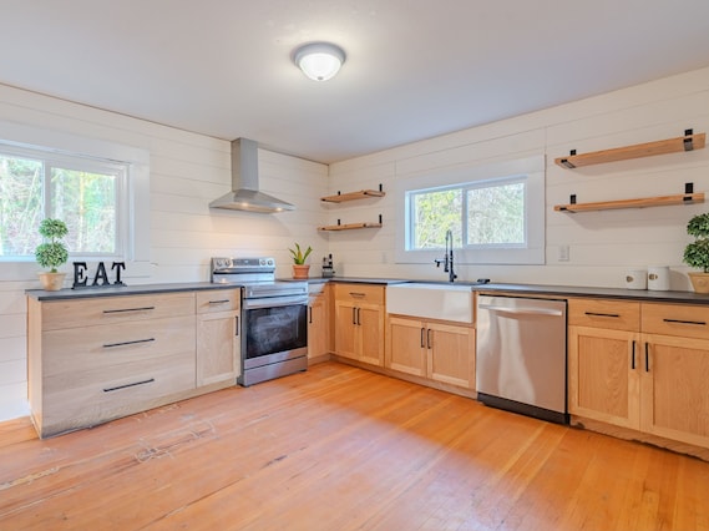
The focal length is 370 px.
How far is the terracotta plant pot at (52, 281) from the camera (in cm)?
267.0
